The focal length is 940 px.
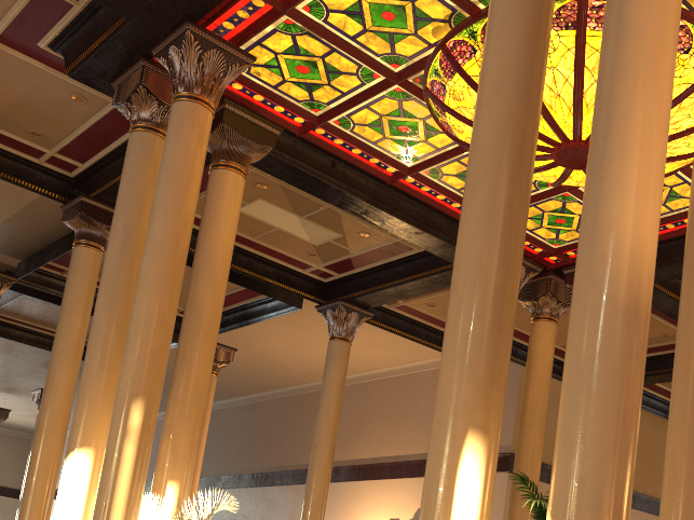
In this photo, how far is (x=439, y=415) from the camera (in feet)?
14.8

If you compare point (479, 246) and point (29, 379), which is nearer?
point (479, 246)

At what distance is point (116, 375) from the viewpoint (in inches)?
334

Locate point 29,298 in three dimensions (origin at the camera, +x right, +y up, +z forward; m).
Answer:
(-5.68, -0.75, 17.87)

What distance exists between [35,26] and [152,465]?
18491mm

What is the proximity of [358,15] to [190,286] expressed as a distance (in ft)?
9.35

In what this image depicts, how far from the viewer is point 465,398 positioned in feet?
14.7

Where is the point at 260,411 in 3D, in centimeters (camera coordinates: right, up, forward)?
(-207, -358, 2263)

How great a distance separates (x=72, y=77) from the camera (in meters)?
9.79

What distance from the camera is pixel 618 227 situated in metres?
4.08

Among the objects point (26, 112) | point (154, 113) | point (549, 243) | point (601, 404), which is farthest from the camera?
point (549, 243)

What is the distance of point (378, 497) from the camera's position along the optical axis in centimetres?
1795

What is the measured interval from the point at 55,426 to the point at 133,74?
4.47 meters

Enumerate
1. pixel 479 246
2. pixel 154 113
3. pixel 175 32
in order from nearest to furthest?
pixel 479 246
pixel 175 32
pixel 154 113

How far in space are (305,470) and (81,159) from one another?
10.1 metres

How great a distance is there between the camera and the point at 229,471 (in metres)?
22.9

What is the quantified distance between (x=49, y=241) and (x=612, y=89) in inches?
485

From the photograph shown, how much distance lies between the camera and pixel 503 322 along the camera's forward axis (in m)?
4.64

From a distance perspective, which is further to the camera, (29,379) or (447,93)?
(29,379)

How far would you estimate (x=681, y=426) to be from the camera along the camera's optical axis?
14.2 feet

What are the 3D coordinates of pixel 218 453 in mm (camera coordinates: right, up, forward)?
(-3216, -4795, 23584)

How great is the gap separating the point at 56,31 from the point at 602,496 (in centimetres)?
764

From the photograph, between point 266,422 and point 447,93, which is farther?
point 266,422
